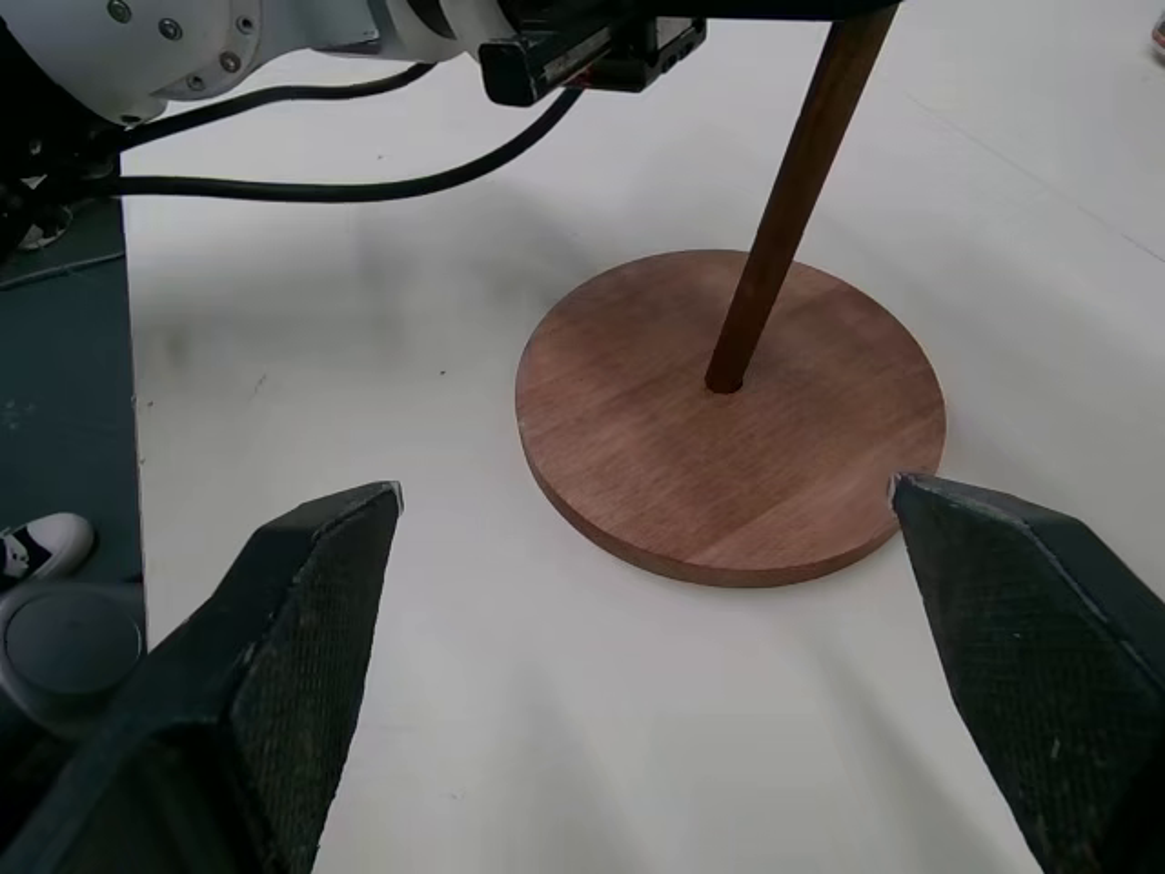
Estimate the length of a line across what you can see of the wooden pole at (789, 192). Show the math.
Physical span ≈ 1.1 cm
Opposite edges: (775, 186), (815, 203)
Span in the image = √((815 - 775)² + (203 - 186)²) = 43 px
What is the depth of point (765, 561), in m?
0.200
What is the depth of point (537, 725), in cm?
18.6
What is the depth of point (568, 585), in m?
0.211
